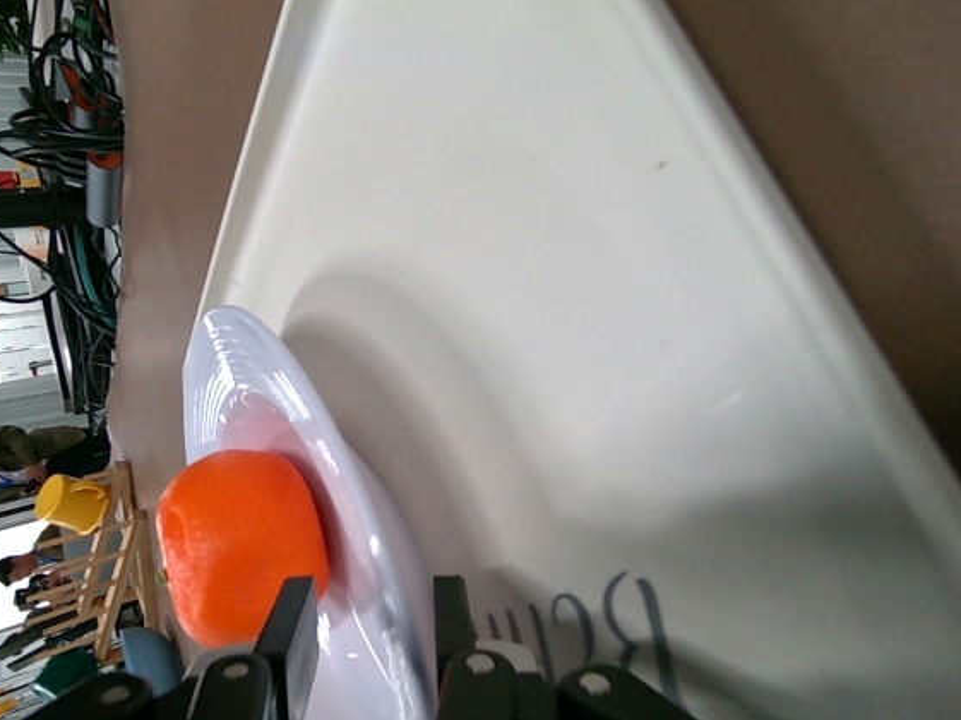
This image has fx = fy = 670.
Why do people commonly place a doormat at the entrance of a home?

A doormat allows people to wipe dirt and moisture from their shoes before entering.

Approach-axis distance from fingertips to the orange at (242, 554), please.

about 4.4 centimeters

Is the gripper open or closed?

The gripper is open.

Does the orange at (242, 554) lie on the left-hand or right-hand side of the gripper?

left

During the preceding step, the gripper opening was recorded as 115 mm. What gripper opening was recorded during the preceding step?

The recorded gripper opening was 115 mm.

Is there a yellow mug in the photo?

Yes, there is.

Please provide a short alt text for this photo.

A robot gripper reaches towards a translucent dish holding an orange object, beside a white surface with dark handwriting.

